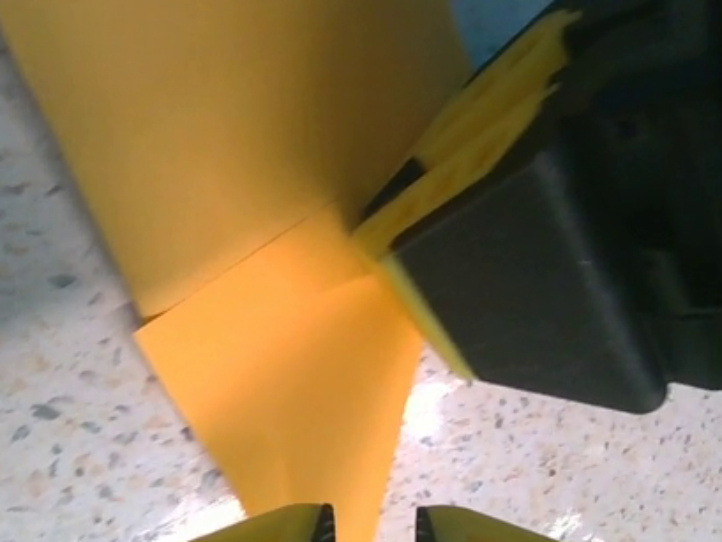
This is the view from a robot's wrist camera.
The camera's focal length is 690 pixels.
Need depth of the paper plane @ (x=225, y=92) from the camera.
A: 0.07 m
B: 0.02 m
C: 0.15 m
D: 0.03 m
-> C
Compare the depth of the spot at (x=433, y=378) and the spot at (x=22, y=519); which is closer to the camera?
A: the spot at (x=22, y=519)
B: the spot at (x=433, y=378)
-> A
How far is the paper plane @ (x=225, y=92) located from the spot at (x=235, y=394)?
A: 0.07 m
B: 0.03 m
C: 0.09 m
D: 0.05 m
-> A
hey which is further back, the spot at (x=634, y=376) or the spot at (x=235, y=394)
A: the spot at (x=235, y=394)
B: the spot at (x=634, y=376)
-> A
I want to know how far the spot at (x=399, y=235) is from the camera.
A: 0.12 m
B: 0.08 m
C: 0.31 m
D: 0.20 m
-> A
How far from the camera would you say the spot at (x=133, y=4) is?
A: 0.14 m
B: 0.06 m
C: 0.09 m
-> A
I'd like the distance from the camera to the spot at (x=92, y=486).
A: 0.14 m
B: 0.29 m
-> A
